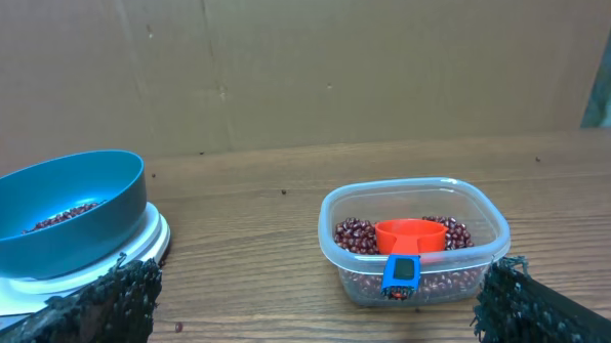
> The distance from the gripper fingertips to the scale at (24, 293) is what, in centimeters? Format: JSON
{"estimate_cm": 36.3}
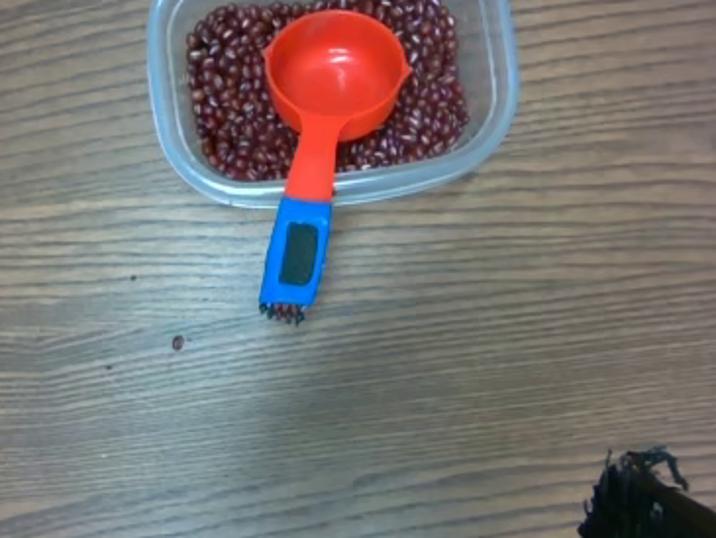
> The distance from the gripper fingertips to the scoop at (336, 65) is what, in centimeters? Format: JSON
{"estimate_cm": 25.7}
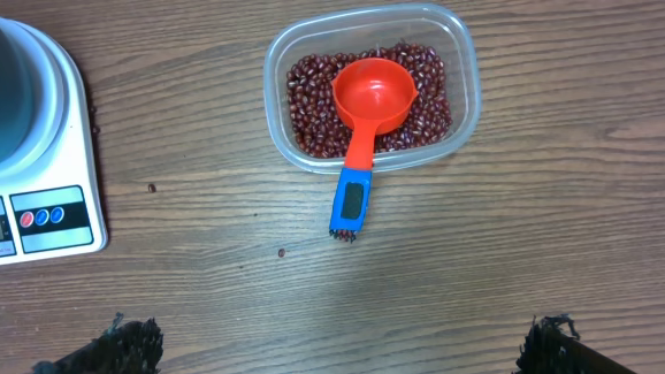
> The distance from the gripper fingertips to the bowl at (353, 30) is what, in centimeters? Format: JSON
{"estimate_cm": 25.9}
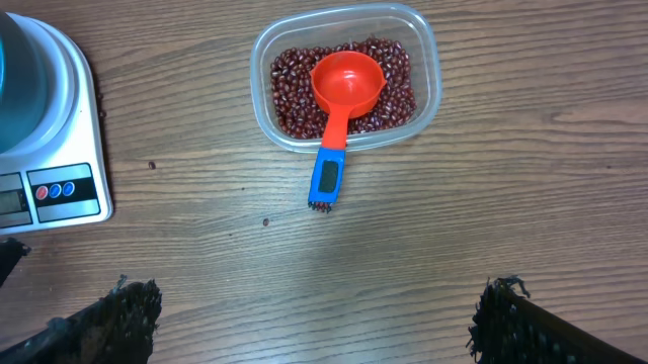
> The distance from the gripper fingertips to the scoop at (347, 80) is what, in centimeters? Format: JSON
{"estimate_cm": 25.6}
